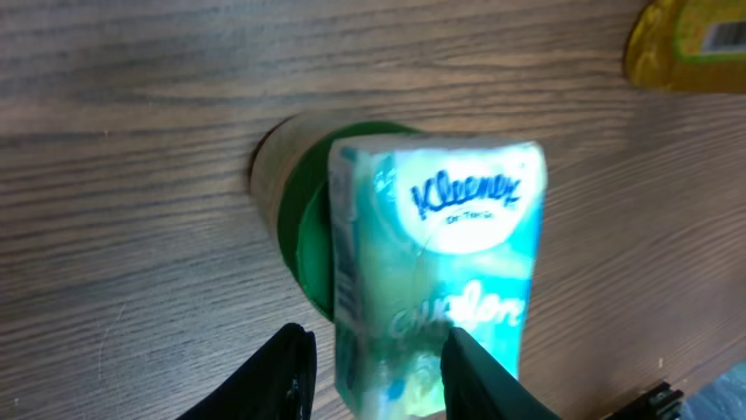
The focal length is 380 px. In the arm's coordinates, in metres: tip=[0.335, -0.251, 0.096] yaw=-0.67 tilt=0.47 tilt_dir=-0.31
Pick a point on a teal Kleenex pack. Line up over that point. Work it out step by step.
Teal Kleenex pack: at (436, 196)
Spot straight below the gripper: (370, 345)
Offset right in the picture ≈ 0.012 m
Offset up in the picture ≈ 0.039 m
Picture right, in the arm's axes = (cos(yaw), sin(yaw)) = (cos(-0.67), sin(-0.67)) = (0.784, -0.621)
Picture up, in the arm's axes = (-sin(yaw), cos(yaw)) = (0.621, 0.784)
Move = offset right × picture right + offset up × picture up = 0.012 × (0.784, -0.621) + 0.039 × (0.621, 0.784) = (0.034, 0.023) m
New position = tip + move = (0.335, -0.251) + (0.034, 0.023) = (0.369, -0.228) m
Distance to move = √(0.034² + 0.023²) = 0.041 m
Lined up already (within 0.02 m)? 0.041 ≥ 0.02, so no
